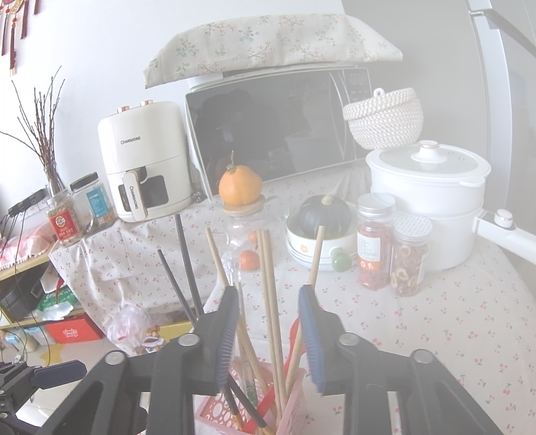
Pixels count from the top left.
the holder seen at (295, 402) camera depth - 16.0cm.
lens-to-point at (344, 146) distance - 58.7cm.
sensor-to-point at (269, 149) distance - 54.5cm.
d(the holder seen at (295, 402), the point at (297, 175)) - 54.3cm.
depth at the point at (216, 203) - 61.2cm.
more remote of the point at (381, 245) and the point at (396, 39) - The point at (396, 39).
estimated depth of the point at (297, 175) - 63.0cm.
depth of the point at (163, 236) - 59.2cm.
